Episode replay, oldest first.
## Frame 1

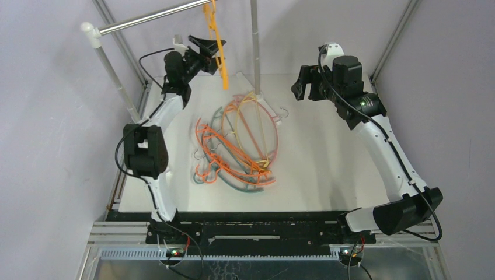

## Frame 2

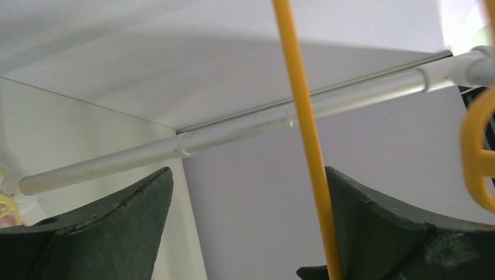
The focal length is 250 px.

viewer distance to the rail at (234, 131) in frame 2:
26.0 cm.
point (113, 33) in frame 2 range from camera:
32.3 cm.
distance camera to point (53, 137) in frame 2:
40.0 cm.
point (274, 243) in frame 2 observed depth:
84.7 cm.
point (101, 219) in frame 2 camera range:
7.7 cm.
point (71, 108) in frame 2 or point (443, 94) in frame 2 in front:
Point (71, 108) in frame 2.
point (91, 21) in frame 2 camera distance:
29.5 cm.
